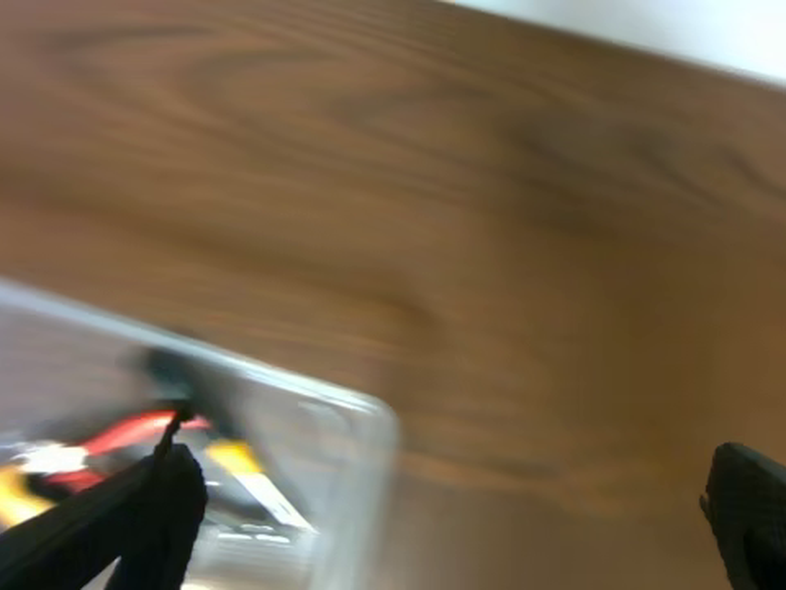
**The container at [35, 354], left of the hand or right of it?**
Left.

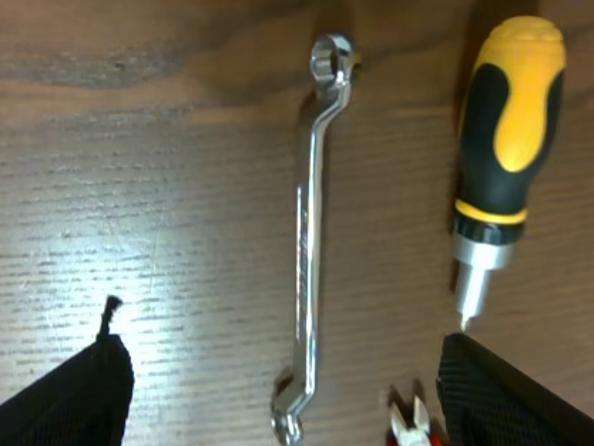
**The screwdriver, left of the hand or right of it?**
Right.

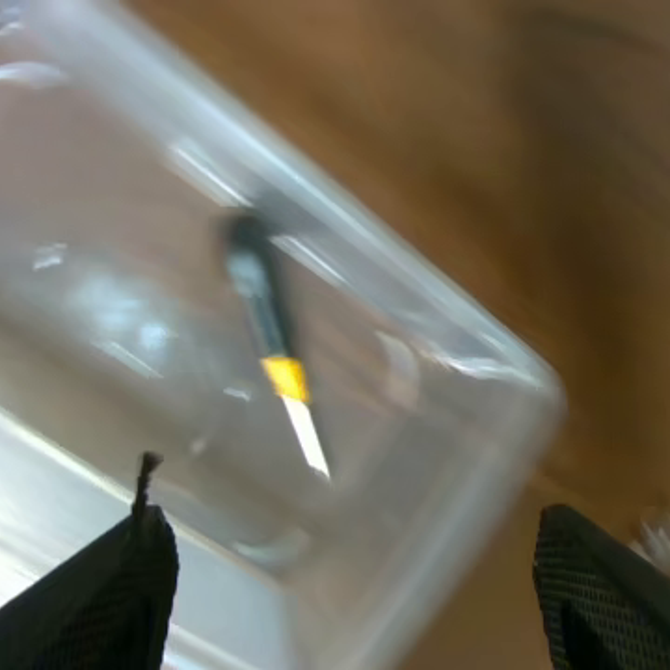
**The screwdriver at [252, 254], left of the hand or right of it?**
Left.

